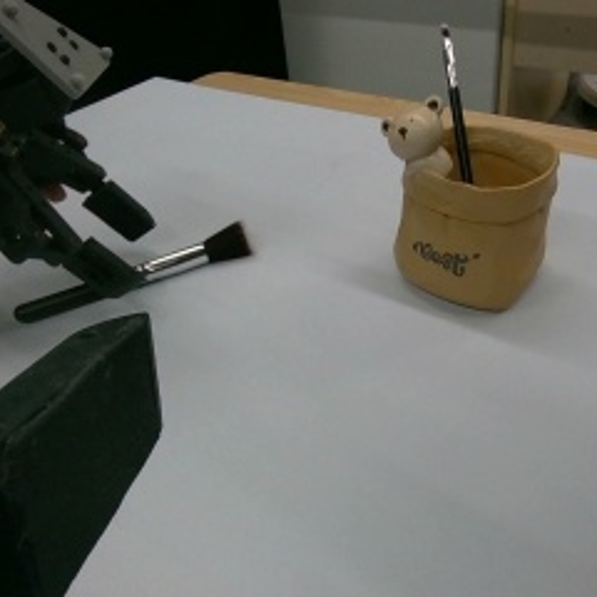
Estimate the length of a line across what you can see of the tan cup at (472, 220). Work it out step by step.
Physical span ≈ 9.9 cm
Edge pixels: (458, 302), (489, 128)
Span in the image = √((489 − 458)² + (302 − 128)²) = 177 px
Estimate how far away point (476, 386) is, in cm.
25.7
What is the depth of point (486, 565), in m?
0.194
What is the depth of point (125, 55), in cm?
143.6
